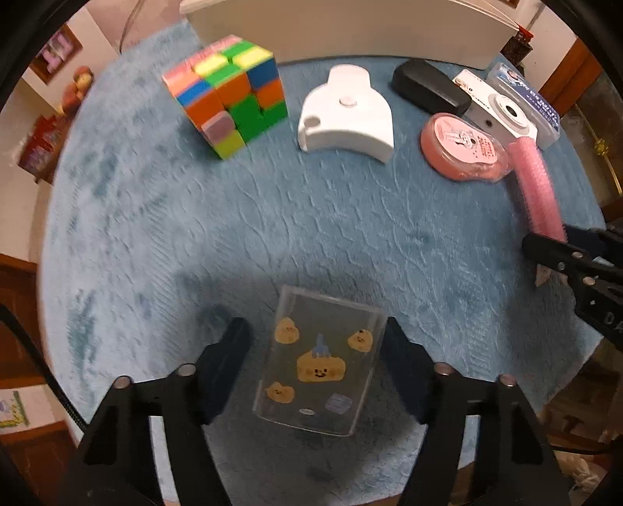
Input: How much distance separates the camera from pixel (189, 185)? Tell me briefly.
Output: Looks like 13.3 cm.
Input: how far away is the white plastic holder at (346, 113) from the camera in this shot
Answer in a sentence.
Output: That's 11.7 cm.
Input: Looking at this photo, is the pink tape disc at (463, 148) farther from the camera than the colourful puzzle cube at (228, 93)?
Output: yes
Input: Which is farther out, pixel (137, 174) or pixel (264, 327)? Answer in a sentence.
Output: Pixel (137, 174) is the more distant one.
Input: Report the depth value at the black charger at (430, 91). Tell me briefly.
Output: Estimated at 12.1 cm.
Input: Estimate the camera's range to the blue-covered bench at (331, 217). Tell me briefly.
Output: Approximately 12.6 cm.
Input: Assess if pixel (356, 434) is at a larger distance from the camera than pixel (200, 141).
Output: no
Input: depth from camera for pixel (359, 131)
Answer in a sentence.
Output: Pixel (359, 131) sits about 11.5 cm away.
